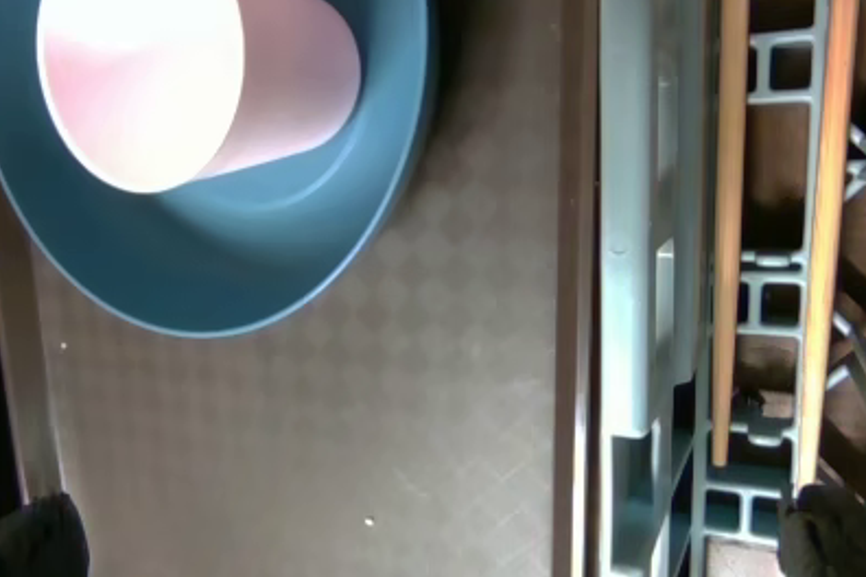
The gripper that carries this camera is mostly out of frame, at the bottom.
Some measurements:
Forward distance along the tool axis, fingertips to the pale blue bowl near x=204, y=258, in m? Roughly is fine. 0.20
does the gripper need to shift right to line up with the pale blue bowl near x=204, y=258 nope
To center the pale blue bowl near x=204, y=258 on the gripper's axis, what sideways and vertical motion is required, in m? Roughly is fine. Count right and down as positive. -0.09, 0.04
